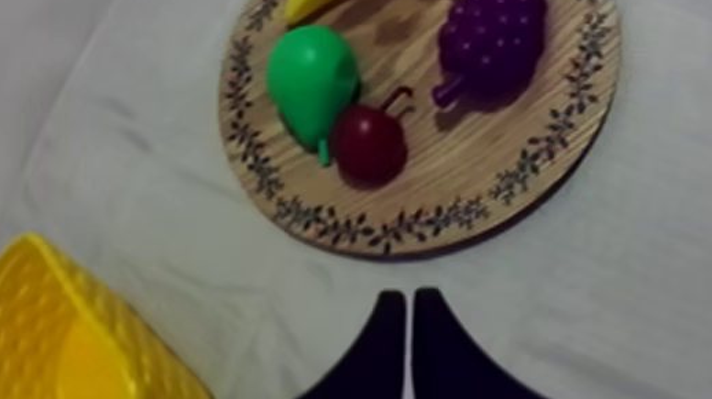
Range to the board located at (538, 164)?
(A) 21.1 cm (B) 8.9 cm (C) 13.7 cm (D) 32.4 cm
D
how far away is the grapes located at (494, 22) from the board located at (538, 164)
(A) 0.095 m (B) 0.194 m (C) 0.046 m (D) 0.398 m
A
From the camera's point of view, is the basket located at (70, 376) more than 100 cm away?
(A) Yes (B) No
B
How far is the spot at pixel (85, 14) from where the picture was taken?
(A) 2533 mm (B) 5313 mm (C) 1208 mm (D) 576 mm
D
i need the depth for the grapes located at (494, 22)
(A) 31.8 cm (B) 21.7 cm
A
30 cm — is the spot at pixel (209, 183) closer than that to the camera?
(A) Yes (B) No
B
